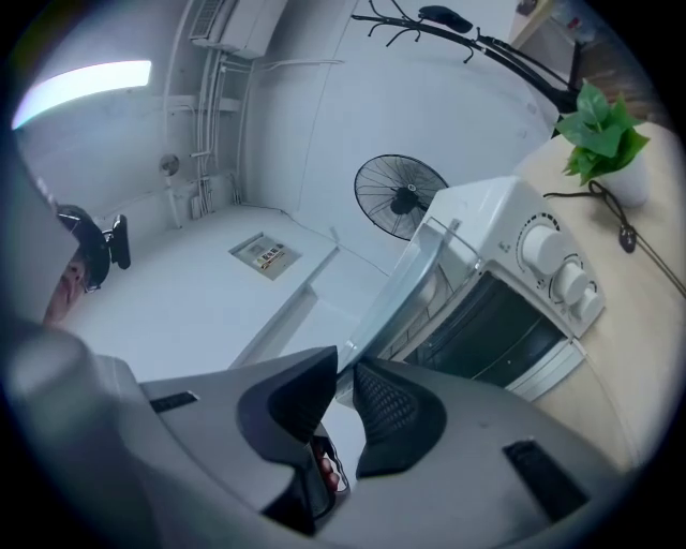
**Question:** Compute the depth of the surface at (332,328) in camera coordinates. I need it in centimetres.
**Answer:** about 128.8 cm

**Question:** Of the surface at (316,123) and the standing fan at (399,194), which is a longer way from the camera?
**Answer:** the surface at (316,123)

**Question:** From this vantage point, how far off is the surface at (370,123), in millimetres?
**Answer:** about 1146 mm

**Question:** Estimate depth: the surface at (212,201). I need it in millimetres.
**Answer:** about 1649 mm

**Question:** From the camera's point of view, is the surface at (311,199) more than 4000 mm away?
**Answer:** no

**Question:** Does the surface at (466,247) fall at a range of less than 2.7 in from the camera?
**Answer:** no

